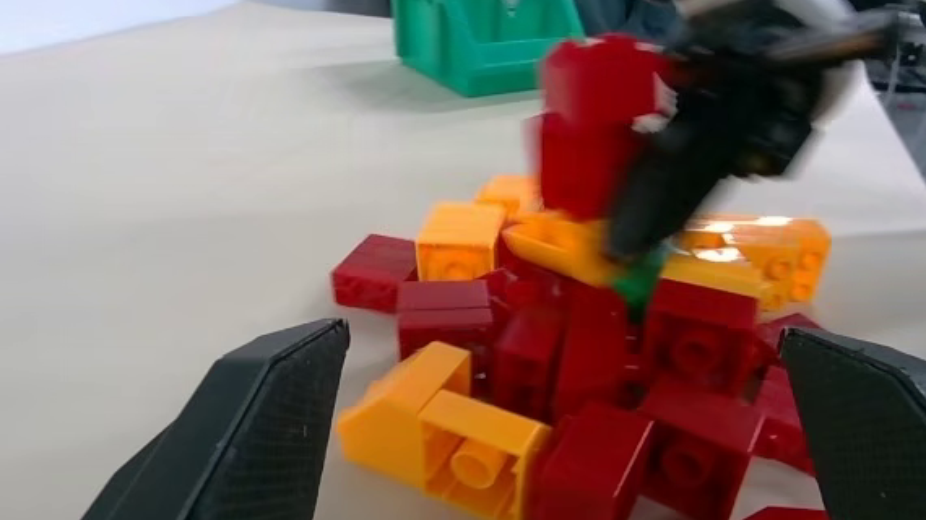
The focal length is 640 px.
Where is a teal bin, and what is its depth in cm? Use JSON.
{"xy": [493, 30], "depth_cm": 62.4}
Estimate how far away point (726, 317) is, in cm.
19.4
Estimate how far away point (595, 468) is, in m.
0.159
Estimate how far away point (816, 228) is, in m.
0.266
